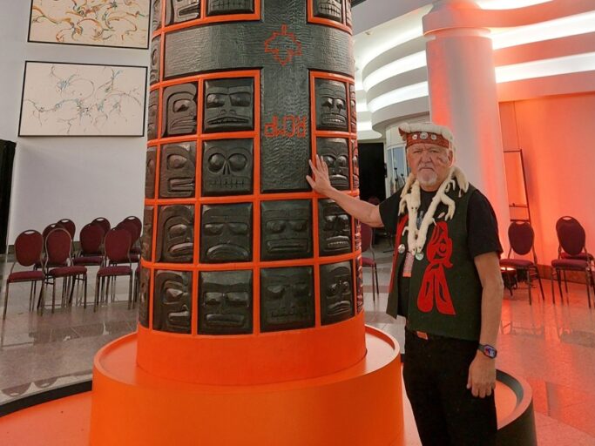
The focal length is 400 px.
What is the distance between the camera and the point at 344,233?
6.17ft

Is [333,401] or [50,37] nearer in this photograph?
[333,401]

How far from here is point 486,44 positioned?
5.89 meters

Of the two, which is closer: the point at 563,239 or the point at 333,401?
the point at 333,401

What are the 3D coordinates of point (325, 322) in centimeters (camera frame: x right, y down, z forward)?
(12, 44, 177)

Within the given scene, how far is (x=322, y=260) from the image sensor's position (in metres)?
1.77

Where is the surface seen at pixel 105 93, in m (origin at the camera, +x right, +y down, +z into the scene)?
(-4.78, -3.23, 10.15)

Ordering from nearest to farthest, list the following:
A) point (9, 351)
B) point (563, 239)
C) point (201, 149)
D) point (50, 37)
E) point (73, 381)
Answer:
point (201, 149) → point (73, 381) → point (9, 351) → point (563, 239) → point (50, 37)

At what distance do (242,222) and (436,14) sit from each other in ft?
18.3

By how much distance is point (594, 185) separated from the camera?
19.6ft

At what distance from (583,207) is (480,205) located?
6081 millimetres

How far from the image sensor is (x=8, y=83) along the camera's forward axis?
9630mm

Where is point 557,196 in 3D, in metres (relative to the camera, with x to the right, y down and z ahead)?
(4.17, -0.43, 6.34)

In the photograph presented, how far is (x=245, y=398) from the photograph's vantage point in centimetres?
152

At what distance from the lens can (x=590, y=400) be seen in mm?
2547

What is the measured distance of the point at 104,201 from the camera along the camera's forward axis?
400 inches

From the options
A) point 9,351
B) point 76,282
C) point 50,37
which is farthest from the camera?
point 50,37

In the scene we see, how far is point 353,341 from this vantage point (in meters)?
1.88

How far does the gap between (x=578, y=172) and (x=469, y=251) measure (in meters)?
6.17

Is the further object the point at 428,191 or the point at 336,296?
the point at 336,296

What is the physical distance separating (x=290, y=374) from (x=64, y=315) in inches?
170

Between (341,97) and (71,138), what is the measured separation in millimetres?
10021

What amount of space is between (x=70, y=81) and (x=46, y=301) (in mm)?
6594
